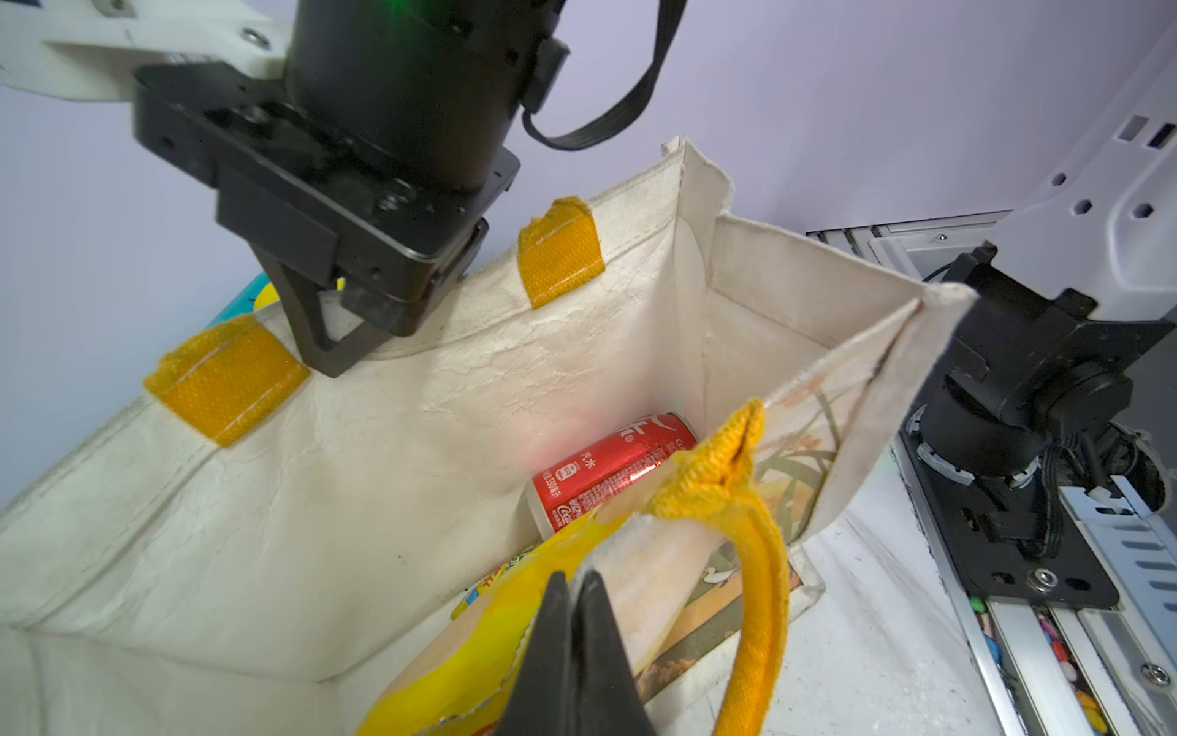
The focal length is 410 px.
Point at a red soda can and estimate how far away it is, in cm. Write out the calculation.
Pixel: (590, 476)
Opposite edges: (531, 512), (681, 419)
Size in pixels = √((681 − 531)² + (512 − 419)²) = 176 px
Actual size ≈ 10.8 cm
Depth = focal length × actual size ÷ size in pixels = 410 × 10.8 ÷ 176 = 25.2 cm
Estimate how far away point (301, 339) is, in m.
0.158
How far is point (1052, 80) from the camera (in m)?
0.416
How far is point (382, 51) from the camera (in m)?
0.091
